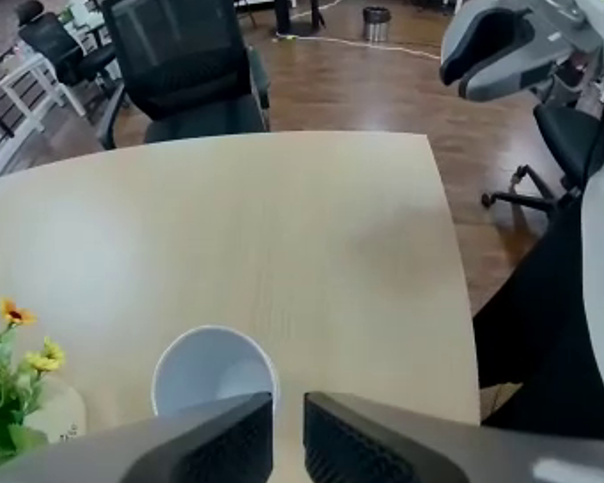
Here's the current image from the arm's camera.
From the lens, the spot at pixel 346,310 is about 258 mm away.
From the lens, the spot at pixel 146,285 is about 276 mm away.
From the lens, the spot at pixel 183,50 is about 791 mm away.
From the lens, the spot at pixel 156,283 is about 277 mm away.
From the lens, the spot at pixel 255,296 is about 268 mm away.
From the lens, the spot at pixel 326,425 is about 89 mm away.
